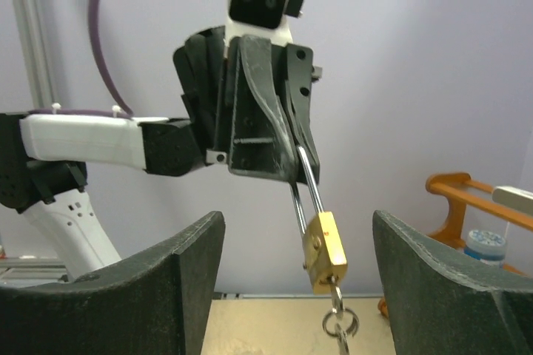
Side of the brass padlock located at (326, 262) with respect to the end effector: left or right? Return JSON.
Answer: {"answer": "right"}
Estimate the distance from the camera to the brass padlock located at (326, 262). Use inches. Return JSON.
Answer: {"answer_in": 5.1}
